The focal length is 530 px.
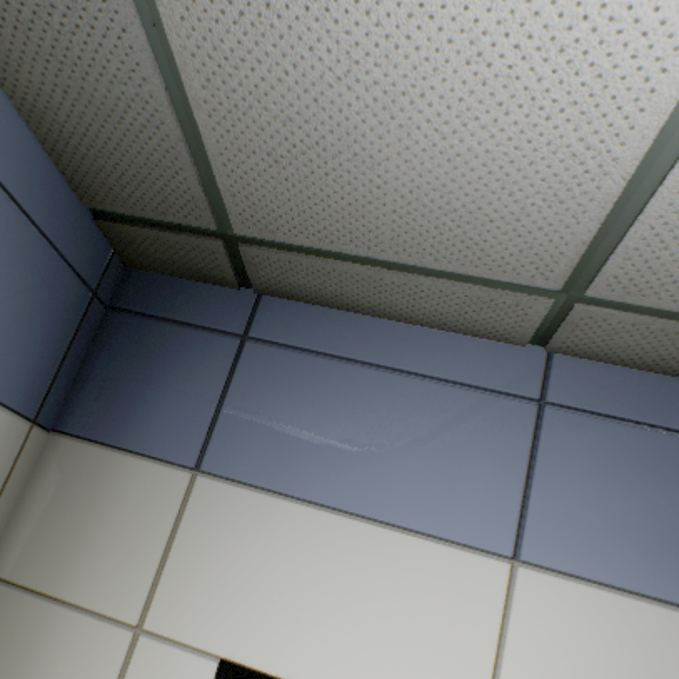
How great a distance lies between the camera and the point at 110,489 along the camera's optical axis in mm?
1635

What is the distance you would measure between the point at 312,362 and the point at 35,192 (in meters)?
0.97

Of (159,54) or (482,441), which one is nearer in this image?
(159,54)

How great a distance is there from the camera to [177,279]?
2004 millimetres

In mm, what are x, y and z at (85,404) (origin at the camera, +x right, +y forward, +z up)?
(-888, 1780, -230)

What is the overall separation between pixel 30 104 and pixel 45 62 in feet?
0.58

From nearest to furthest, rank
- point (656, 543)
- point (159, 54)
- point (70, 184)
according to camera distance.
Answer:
point (159, 54) < point (656, 543) < point (70, 184)

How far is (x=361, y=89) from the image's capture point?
1138mm

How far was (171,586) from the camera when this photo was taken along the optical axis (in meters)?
1.49

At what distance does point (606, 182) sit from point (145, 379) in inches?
56.6

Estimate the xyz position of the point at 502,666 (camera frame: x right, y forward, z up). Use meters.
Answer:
(0.44, 1.37, -0.88)

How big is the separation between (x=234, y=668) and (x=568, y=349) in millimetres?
1389

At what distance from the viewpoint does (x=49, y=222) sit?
5.26 ft

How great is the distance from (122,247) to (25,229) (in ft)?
1.38

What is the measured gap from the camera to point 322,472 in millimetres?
1640

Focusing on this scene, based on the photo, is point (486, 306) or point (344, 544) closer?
point (344, 544)

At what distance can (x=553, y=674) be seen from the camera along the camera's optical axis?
1364 mm

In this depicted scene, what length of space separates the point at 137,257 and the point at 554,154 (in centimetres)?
141

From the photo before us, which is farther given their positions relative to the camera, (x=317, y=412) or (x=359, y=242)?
(x=317, y=412)

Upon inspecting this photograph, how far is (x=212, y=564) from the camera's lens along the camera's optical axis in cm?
152

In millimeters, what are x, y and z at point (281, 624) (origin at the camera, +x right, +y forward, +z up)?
(-168, 1433, -824)

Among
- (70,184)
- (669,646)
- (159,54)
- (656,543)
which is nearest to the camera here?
(159,54)

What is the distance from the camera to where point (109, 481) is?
5.41ft
